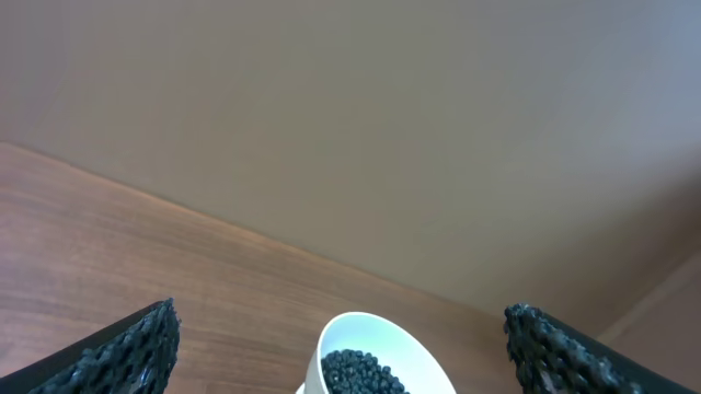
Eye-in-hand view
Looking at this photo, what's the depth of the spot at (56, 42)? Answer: 424 mm.
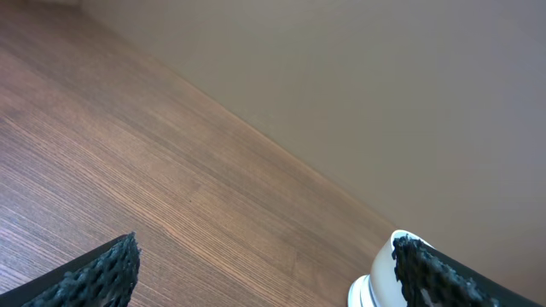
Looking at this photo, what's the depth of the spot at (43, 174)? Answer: 258 mm.
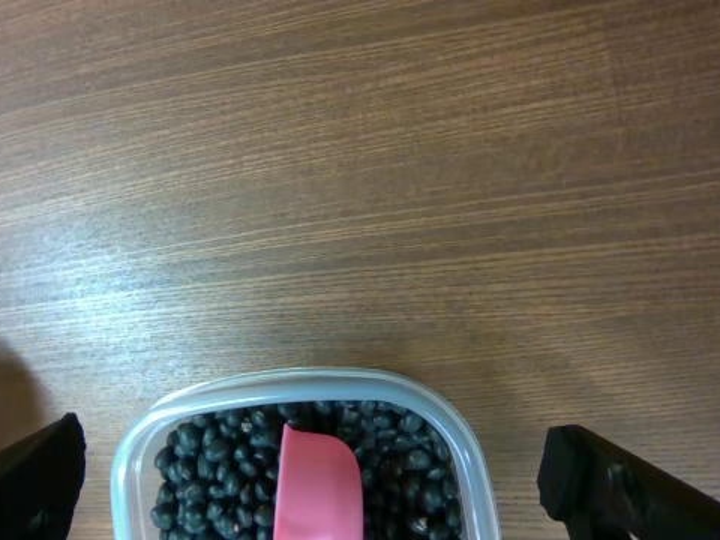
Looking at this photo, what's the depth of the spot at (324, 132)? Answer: 270 mm.
